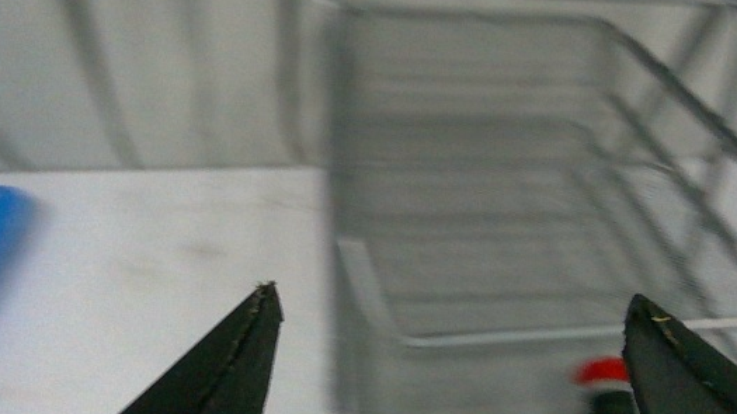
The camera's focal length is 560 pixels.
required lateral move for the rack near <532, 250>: right
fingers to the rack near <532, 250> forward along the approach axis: 0.327 meters
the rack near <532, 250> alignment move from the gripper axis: right 0.120 meters; down 0.246 meters
